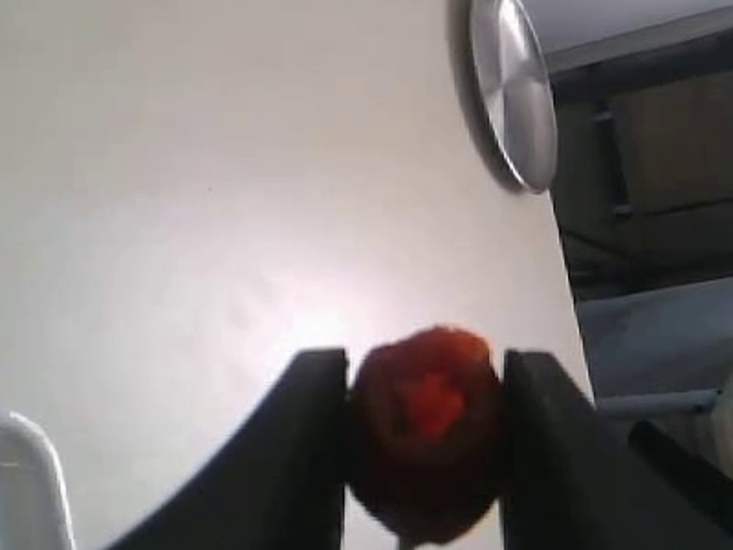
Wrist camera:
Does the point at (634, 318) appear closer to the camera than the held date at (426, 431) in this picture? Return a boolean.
false
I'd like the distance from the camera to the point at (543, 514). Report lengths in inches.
3.7 inches
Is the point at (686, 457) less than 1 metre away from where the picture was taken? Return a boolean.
false
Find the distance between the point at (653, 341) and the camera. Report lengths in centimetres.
221.6 centimetres
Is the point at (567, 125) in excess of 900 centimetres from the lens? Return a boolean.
false
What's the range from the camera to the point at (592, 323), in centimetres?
235.1 centimetres
